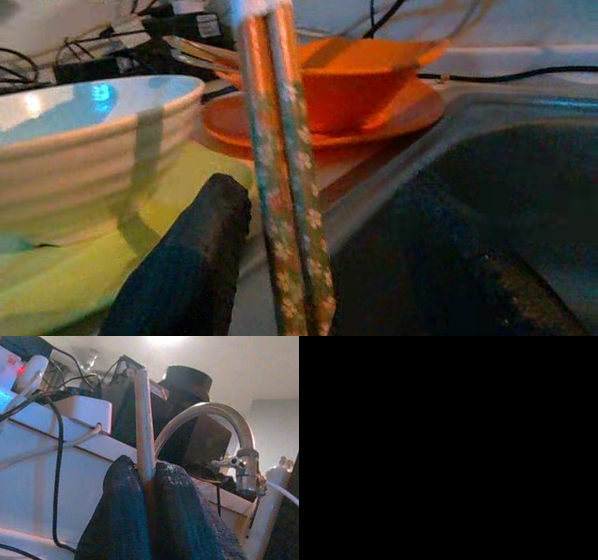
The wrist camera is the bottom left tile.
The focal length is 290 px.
<question>Tell me the distance from the viewpoint to the chopsticks @ <142, 423>. Give it in inches. A rough figure will do.</question>
<answer>4 in.</answer>
<question>how far away is the spot at pixel <21, 483> from the camera in this shot
Give it in inches. A rough figure will do.</question>
<answer>17 in.</answer>
<question>Quick one: how much further out is the spot at pixel <3, 346> than the spot at pixel <180, 481> (inches)? A rough figure will do.</question>
<answer>14 in.</answer>
